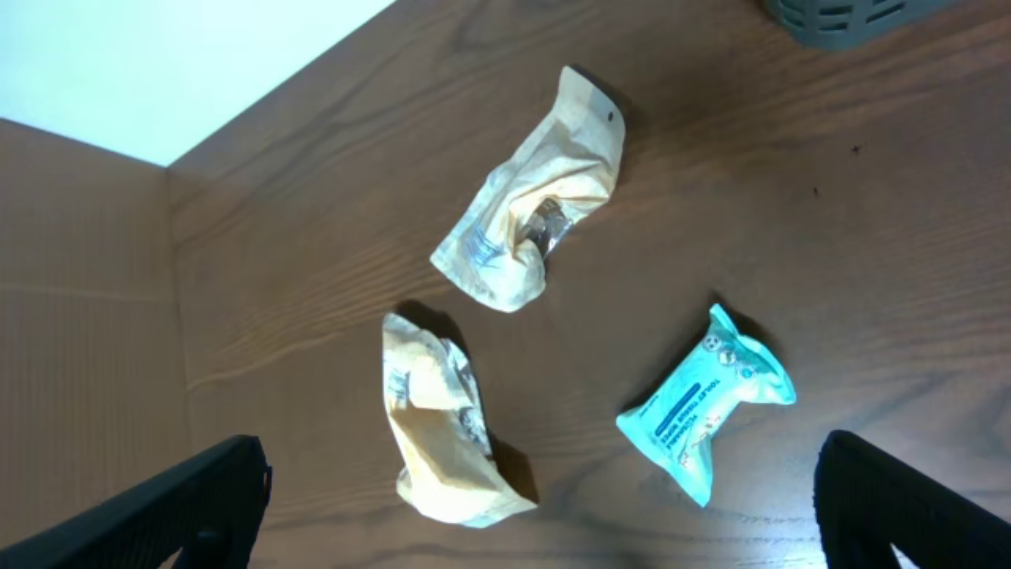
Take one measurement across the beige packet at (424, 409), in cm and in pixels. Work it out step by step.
Actual span ≈ 20.6 cm
Edge pixels: (384, 322), (479, 527)
Span in the image = √((479 − 384)² + (527 − 322)²) = 226 px
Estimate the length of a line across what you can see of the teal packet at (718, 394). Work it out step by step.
Actual span ≈ 11.1 cm
Edge pixels: (659, 463), (761, 345)
Span in the image = √((761 − 659)² + (463 − 345)²) = 156 px
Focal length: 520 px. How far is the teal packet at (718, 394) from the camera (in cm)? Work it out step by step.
Depth = focal length × actual span ÷ span in the image = 520 × 11.1 ÷ 156 = 37.0 cm
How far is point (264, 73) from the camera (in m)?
0.654
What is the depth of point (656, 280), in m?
0.422
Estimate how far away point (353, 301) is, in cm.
57.4
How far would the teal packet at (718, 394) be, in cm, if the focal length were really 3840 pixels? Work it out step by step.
Depth = focal length × actual span ÷ span in the image = 3840 × 11.1 ÷ 156 = 273.2 cm
